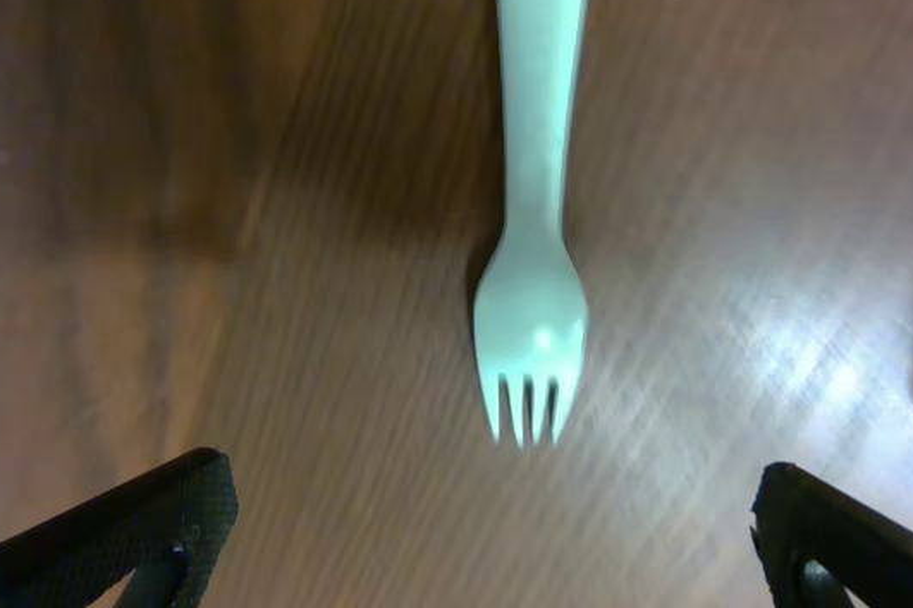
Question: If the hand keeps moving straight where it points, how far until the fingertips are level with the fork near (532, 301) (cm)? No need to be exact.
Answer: 4

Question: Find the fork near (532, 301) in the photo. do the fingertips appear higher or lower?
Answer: lower

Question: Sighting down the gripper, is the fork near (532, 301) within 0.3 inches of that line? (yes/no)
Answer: no

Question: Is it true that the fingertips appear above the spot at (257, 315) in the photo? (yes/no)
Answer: no

